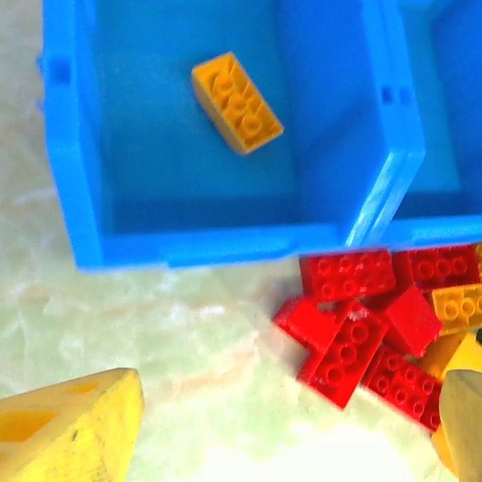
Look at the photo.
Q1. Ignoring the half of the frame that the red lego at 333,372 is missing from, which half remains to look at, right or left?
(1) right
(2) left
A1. (1)

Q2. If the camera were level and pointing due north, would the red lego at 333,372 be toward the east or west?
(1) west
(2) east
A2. (2)

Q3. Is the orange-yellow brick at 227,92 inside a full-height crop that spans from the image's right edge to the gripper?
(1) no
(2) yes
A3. (1)

